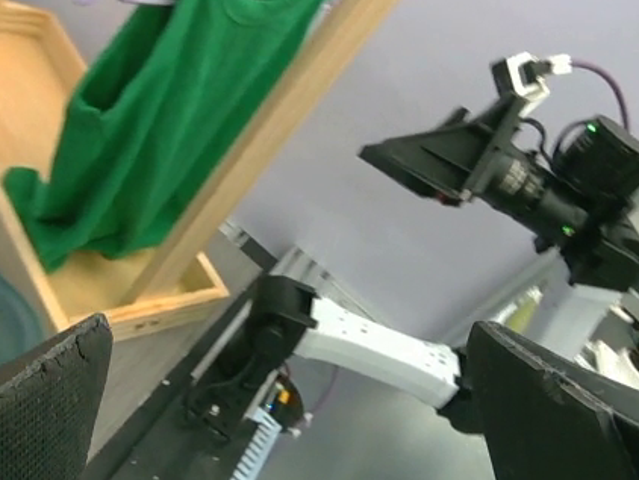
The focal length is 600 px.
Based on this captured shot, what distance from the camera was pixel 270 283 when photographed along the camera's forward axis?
2.240ft

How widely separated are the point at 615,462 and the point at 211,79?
522mm

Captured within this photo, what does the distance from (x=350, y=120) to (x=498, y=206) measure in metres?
0.395

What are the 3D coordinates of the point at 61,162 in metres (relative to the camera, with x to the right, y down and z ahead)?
(-0.239, -0.071, 0.544)

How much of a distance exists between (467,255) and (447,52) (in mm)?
309

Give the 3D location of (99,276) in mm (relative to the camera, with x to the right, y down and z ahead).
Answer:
(-264, 44, 705)

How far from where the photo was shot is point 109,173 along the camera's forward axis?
547mm

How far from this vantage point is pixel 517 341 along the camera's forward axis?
0.122 meters

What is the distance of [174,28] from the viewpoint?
443 mm

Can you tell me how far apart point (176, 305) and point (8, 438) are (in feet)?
2.001

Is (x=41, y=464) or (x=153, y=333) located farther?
(x=153, y=333)

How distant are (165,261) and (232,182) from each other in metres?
0.119

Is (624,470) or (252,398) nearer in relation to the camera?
(624,470)

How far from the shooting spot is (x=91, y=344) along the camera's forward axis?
5.09 inches

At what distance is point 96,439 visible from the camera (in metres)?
0.578

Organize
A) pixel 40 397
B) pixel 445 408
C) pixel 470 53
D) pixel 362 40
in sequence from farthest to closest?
pixel 470 53, pixel 445 408, pixel 362 40, pixel 40 397

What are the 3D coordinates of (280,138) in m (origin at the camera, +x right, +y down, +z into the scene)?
(-0.036, -0.093, 0.546)

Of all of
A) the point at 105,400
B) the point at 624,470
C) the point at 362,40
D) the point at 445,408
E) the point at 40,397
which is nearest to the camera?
the point at 624,470

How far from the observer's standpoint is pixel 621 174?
0.526 m

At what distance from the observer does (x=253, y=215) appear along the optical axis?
40.01 inches

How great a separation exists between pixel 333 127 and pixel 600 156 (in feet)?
1.506

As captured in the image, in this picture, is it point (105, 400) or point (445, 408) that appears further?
point (445, 408)

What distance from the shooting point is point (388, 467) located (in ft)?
2.651
